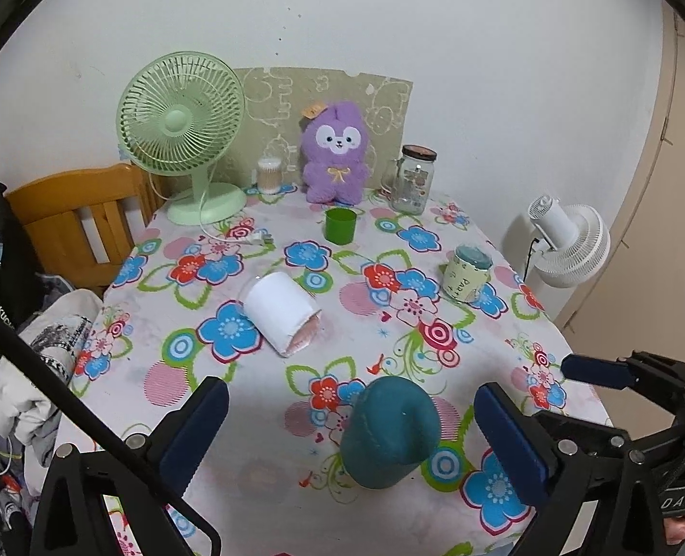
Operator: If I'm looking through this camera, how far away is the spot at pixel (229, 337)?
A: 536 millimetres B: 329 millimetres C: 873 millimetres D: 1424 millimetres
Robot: B: 329 millimetres
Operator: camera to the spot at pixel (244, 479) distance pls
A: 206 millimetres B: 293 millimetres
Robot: A: 206 millimetres
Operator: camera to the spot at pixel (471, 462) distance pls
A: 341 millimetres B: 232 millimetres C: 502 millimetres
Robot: B: 232 millimetres
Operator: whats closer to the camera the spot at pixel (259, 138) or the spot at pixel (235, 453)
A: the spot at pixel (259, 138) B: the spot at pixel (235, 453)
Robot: B: the spot at pixel (235, 453)
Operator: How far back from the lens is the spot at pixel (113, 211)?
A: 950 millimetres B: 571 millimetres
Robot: B: 571 millimetres
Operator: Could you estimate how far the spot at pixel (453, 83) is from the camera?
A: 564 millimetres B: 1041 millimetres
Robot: A: 564 millimetres
